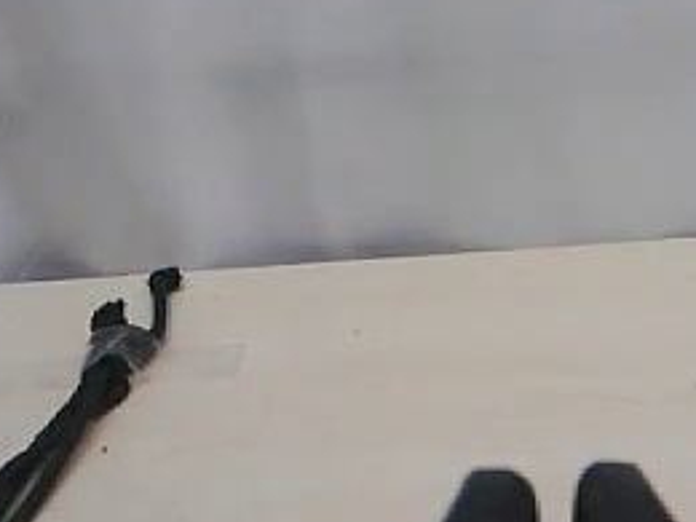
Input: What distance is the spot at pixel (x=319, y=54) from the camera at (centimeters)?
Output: Around 72.4 cm.
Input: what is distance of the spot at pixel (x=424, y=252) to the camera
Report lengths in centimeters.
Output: Roughly 76.5 cm from the viewpoint.
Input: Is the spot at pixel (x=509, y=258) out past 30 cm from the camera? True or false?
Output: true
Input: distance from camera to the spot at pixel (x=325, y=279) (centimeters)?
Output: Approximately 74.8 cm.
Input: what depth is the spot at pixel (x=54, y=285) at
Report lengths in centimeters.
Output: Around 79.9 cm.
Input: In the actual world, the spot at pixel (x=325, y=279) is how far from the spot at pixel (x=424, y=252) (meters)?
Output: About 0.061 m, straight-line.
